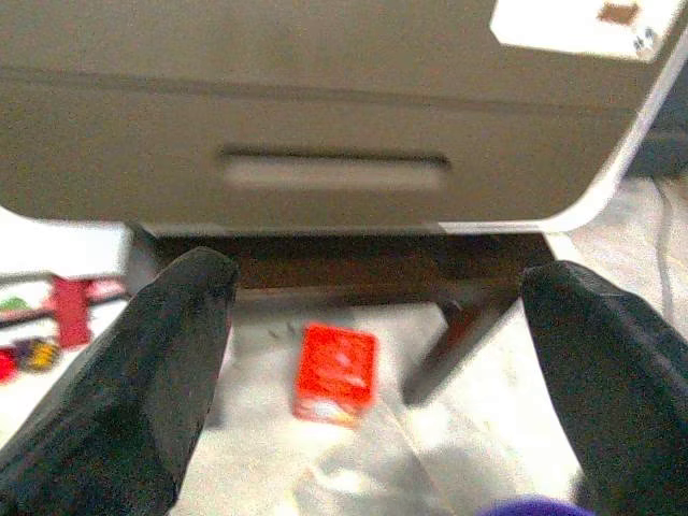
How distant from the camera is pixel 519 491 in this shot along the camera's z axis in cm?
70.5

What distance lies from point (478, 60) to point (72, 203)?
0.229m

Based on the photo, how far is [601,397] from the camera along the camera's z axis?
0.073m

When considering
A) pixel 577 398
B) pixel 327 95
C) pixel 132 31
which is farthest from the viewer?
pixel 327 95

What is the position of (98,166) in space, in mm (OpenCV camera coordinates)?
(-125, -46, 224)

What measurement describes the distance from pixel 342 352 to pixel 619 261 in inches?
29.87

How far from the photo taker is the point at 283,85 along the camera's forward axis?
0.213 meters

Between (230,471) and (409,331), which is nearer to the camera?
(230,471)

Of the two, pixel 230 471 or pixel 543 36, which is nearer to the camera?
pixel 543 36

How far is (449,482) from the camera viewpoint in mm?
692

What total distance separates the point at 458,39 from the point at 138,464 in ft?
0.733

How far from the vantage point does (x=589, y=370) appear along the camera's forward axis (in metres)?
0.077

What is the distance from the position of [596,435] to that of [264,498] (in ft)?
2.186

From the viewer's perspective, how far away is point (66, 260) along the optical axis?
60.0cm

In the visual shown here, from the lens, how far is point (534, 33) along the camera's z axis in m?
0.223

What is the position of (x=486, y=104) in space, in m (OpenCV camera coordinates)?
(0.081, -0.084, 0.245)

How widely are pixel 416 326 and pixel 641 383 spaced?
780mm

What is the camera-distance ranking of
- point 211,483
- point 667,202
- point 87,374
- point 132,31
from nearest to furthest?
point 87,374 → point 132,31 → point 211,483 → point 667,202

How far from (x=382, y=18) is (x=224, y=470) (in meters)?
0.648

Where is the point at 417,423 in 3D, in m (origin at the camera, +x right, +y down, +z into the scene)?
(0.125, 0.282, 0.733)

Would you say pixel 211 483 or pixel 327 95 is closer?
pixel 327 95

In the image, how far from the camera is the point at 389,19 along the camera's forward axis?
20.3cm

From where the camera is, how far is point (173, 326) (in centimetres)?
6.8
